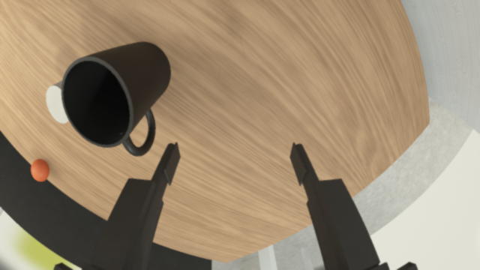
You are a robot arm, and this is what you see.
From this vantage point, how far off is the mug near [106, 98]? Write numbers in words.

One hundred sixty-one millimetres

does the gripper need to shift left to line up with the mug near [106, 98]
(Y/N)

Y

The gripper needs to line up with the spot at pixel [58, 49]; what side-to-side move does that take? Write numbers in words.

Left by two hundred sixty-seven millimetres

